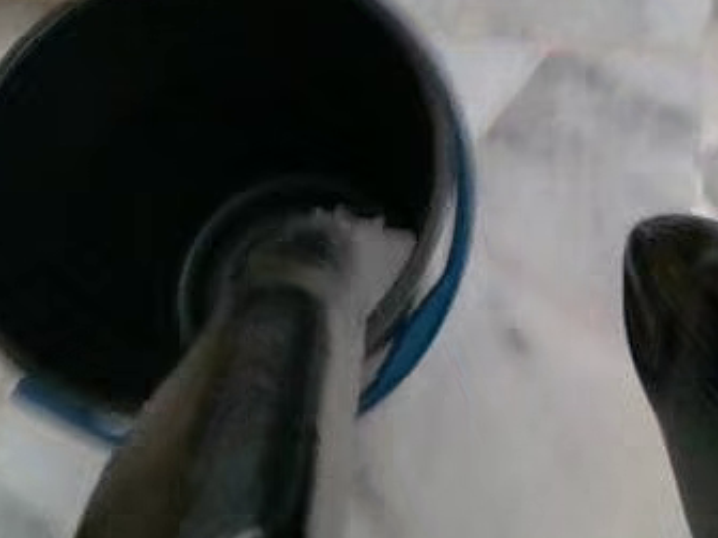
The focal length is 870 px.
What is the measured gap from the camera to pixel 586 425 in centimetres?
69.3

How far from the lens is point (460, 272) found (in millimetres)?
507

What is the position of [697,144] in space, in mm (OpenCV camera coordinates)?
(299, -111, 751)

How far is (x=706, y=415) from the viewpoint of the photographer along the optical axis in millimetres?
82

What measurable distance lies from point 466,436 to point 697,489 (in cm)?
62.7

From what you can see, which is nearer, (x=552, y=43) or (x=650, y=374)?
(x=650, y=374)

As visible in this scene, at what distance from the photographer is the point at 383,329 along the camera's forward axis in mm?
455

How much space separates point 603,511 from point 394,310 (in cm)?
32.9

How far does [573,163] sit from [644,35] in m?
0.147

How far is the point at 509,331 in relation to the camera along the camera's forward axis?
72.1cm

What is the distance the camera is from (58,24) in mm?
502

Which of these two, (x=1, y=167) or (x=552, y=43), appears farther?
(x=552, y=43)

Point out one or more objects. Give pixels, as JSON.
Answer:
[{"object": "bin", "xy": [201, 165]}]

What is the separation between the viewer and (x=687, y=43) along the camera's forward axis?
778 millimetres

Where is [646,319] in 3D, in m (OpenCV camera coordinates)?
(0.031, 0.005, 0.095)

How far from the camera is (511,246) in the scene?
29.24 inches

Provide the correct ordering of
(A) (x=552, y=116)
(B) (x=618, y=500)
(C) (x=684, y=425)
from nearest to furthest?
(C) (x=684, y=425) < (B) (x=618, y=500) < (A) (x=552, y=116)
